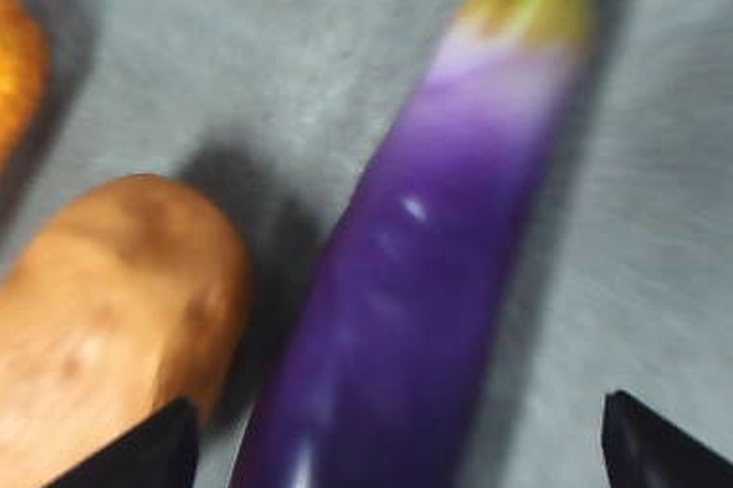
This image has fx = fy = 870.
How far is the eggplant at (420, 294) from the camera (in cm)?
19.1
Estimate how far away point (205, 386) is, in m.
0.21
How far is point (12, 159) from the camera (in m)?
0.26
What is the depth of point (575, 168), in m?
0.21
